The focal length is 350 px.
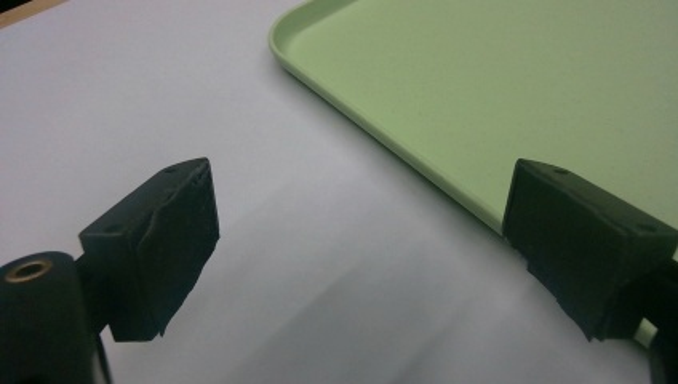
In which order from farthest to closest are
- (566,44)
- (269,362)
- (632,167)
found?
(566,44) > (632,167) > (269,362)

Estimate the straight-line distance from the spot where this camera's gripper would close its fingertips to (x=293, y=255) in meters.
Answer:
0.05

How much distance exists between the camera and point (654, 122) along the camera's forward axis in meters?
0.15

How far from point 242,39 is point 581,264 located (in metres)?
0.23

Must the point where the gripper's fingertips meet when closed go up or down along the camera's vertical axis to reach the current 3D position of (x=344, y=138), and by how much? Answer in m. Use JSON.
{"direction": "up", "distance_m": 0.022}

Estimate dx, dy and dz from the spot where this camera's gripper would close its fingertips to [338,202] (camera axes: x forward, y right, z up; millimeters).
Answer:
(42, -5, -9)

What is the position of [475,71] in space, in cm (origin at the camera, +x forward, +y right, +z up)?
(18.1, 7.2, 6.3)

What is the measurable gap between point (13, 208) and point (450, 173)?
0.21 meters

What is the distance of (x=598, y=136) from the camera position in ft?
0.49

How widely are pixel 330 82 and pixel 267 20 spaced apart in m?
0.09

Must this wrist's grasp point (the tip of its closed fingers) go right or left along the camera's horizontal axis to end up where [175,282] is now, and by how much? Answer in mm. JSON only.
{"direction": "left", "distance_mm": 41}

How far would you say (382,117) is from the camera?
171 mm

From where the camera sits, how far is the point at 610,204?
0.234 ft

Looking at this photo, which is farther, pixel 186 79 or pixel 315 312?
pixel 186 79

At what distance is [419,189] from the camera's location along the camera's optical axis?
149 mm

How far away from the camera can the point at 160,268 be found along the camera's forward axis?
0.232 ft

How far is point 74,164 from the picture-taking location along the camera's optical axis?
0.18 meters

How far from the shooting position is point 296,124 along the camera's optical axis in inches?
7.05

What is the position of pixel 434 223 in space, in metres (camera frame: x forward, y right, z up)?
(0.139, 0.038, -0.012)

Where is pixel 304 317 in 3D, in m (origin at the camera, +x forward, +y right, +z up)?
(0.124, -0.012, -0.045)

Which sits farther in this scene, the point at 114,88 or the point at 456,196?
the point at 114,88

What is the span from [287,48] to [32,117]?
158 mm

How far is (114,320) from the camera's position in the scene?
68 mm

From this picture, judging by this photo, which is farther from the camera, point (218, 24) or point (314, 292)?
point (218, 24)

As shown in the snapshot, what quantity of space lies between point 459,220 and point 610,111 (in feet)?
0.30

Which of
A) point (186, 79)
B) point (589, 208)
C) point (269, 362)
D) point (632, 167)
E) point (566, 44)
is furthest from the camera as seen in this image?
point (186, 79)

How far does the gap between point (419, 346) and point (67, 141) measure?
20.9cm
